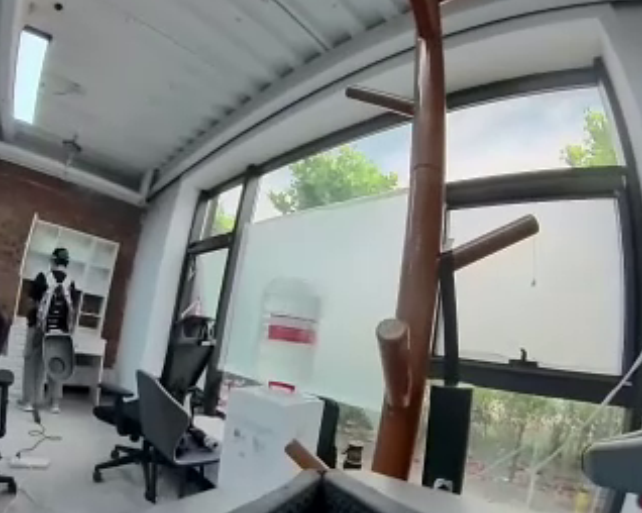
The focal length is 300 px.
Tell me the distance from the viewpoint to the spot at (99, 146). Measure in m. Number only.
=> 2.943
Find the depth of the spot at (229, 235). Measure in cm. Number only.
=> 264.4
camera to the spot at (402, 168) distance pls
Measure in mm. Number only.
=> 1766
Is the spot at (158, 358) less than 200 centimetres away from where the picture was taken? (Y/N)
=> N
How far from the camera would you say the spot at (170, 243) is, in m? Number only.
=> 2.940
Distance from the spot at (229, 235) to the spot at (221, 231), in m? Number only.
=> 0.326
